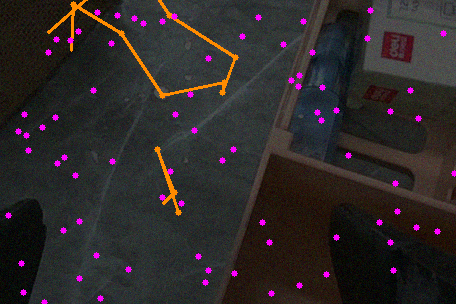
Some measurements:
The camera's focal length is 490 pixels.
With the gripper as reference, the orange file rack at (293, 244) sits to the right.
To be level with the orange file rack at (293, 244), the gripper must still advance 2.9 cm.
